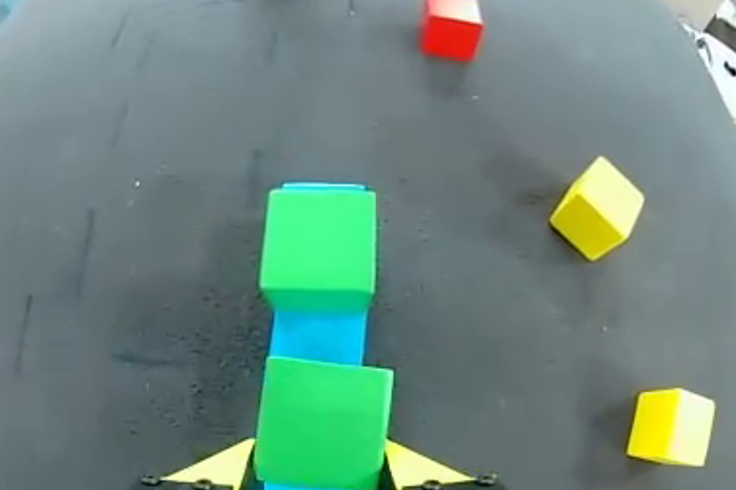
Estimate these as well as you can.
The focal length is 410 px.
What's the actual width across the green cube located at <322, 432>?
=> 3 cm.
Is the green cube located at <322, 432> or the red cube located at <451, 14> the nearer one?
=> The green cube.
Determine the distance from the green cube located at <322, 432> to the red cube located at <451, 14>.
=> 21 cm.
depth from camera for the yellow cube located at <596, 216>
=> 14 cm.
